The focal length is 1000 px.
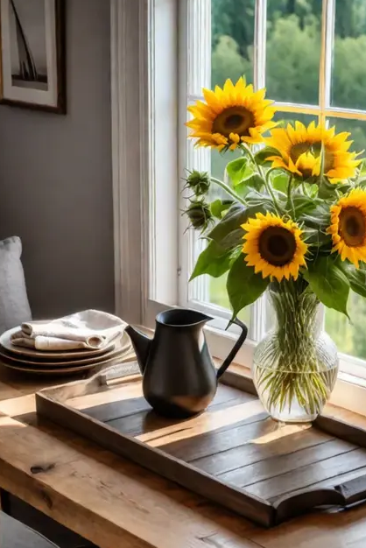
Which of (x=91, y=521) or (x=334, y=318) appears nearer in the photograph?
(x=91, y=521)

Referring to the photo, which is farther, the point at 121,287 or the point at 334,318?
the point at 121,287

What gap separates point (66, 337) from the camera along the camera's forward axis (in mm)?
2281

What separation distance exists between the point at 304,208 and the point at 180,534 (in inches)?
24.3

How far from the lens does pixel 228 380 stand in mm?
2161

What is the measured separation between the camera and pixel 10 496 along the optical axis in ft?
9.35

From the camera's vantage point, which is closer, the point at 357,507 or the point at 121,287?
the point at 357,507

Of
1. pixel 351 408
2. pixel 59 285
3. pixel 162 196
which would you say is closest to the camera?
pixel 351 408

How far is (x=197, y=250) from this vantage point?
2670 millimetres

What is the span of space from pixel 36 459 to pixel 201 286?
957 millimetres

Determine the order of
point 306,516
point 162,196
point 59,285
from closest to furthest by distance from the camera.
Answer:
1. point 306,516
2. point 162,196
3. point 59,285

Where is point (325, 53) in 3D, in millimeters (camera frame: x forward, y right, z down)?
(2178, 310, -480)

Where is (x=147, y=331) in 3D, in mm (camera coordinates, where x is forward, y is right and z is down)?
(2583, -91, 148)

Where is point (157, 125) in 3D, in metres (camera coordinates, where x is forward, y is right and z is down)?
(2.60, -0.07, -0.39)

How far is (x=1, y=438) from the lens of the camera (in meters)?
1.92

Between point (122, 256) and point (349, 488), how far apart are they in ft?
4.17

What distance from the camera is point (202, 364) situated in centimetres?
193

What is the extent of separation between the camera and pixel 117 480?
1730mm

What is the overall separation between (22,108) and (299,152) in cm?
157

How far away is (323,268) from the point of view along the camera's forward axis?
5.72 feet

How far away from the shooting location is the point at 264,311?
2.43 metres

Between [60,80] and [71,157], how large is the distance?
0.74 ft

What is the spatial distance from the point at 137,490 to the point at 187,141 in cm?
118
